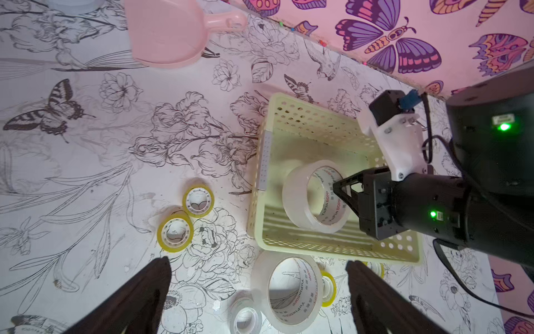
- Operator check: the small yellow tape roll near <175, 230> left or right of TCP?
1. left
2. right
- 1.
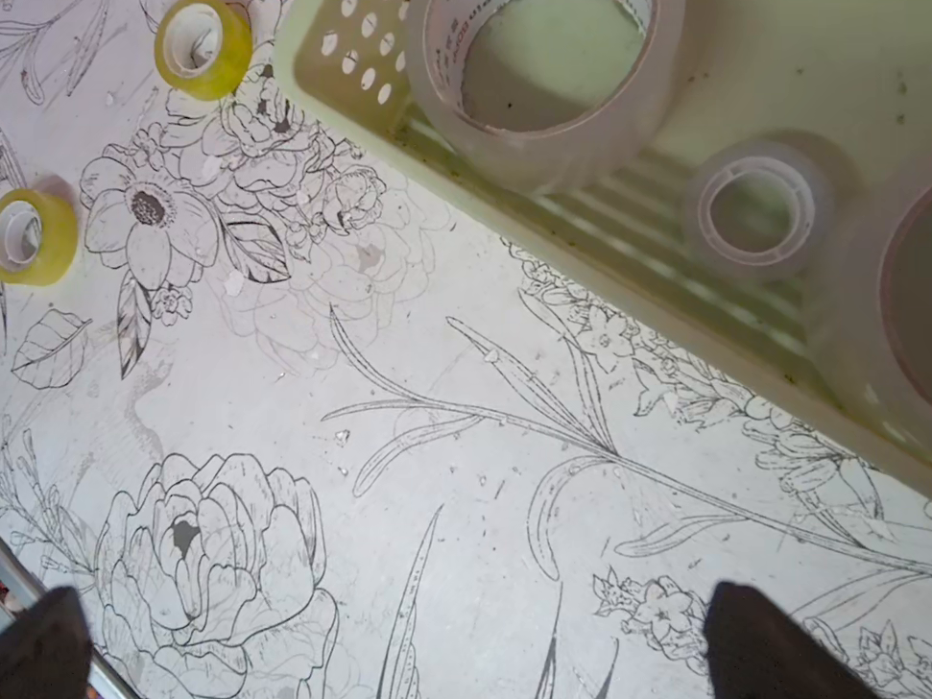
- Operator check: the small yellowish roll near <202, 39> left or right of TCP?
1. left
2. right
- 1.
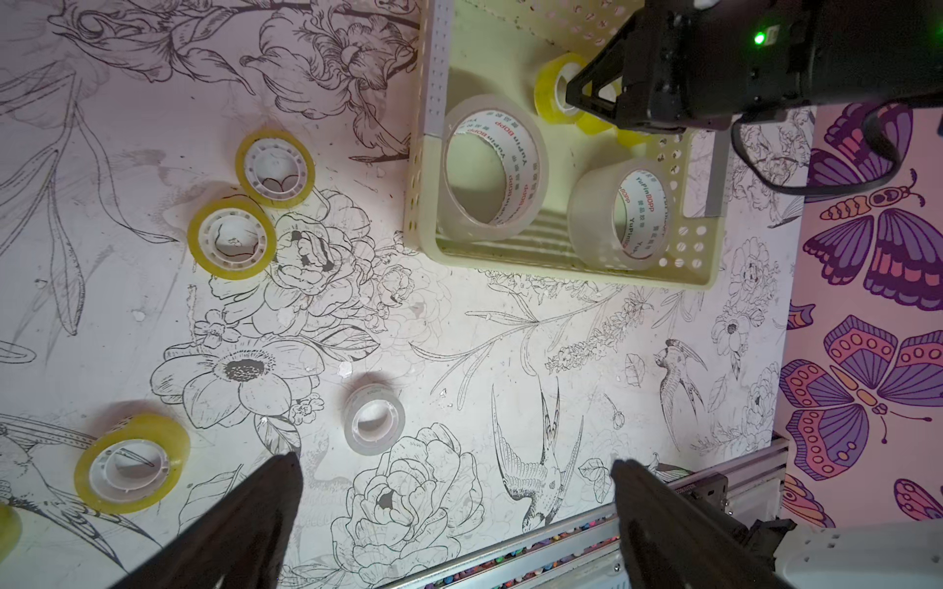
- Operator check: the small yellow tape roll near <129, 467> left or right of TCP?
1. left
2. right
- 1.
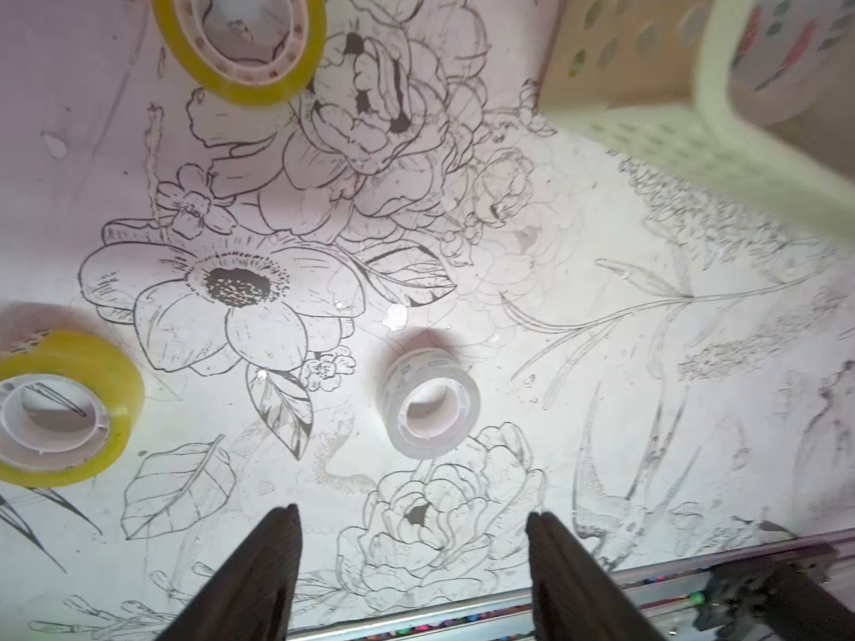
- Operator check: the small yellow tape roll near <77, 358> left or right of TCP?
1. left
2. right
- 1.
